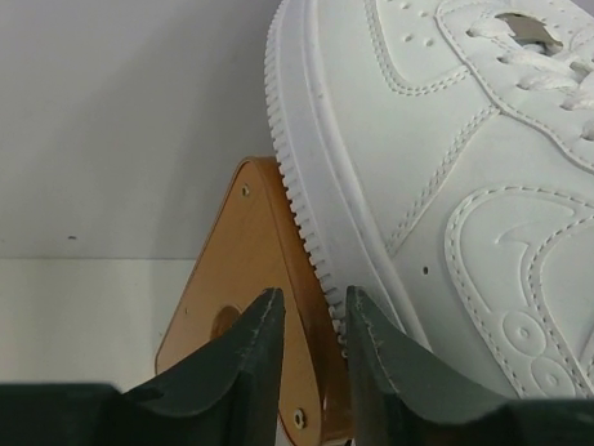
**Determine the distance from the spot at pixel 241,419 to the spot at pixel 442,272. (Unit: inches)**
The distance is about 2.8 in.

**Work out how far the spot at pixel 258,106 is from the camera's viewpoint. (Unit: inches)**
About 12.8 in.

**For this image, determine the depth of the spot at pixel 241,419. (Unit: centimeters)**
The depth is 6.9 cm.

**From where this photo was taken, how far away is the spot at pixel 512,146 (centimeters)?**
Around 12.3 cm.

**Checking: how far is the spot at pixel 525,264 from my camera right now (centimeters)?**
Around 11.2 cm.

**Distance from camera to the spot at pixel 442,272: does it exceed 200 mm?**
no

